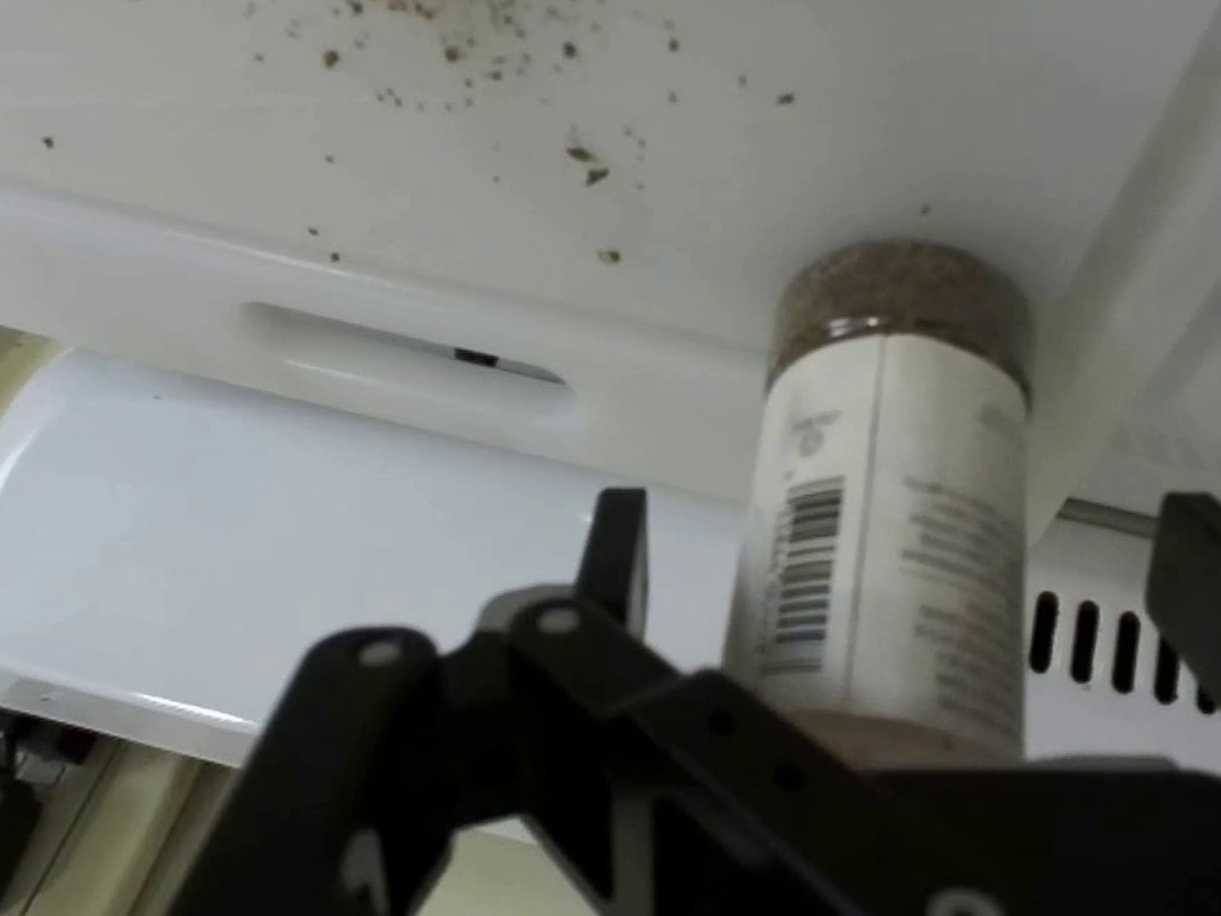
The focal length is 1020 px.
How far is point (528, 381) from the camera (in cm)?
22.9
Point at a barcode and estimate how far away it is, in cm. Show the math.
Pixel: (806, 537)
Edge pixels: (789, 672), (814, 481)
Size in the image = sqrt((814 - 789)^2 + (672 - 481)^2) = 193 px
True size ≈ 2.8 cm
Depth = focal length * true size / size in the image = 1020 * 2.8 / 193 = 14.8 cm
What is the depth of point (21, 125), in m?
0.189
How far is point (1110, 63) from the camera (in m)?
0.136
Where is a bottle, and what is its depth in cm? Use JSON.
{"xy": [881, 592], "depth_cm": 13.6}
